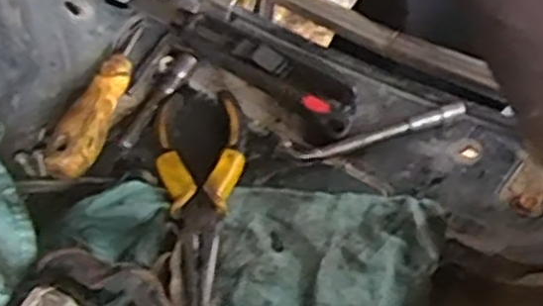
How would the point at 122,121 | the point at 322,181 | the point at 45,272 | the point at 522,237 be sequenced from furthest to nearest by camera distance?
the point at 122,121, the point at 322,181, the point at 522,237, the point at 45,272

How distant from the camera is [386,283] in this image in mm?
392

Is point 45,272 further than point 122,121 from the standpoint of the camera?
No

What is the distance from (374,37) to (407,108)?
0.237 ft

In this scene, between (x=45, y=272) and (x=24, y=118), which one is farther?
(x=24, y=118)

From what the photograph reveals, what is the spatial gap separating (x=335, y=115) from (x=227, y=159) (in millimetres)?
73

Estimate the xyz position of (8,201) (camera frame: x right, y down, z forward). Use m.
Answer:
(-0.129, 0.024, 0.368)

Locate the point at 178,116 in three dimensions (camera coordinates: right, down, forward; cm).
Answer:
(-5.7, -2.3, 46.7)

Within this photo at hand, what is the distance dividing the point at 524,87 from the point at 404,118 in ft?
0.818

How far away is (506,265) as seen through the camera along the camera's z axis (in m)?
0.379

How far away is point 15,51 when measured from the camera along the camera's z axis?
45.7 centimetres

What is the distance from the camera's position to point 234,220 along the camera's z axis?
417mm

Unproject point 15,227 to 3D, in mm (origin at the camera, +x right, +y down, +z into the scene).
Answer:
(-125, 36, 364)

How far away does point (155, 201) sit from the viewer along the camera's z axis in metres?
0.416

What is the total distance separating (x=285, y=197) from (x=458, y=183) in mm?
98

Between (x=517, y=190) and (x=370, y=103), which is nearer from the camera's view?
(x=517, y=190)

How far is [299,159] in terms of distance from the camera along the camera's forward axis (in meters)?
0.444

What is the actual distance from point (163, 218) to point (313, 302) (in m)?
0.095

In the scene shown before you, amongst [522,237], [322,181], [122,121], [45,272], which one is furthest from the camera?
[122,121]

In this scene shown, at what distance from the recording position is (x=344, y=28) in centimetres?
52.6

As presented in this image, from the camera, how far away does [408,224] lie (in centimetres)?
40.7

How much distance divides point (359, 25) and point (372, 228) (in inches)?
6.81

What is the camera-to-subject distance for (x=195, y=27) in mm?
504
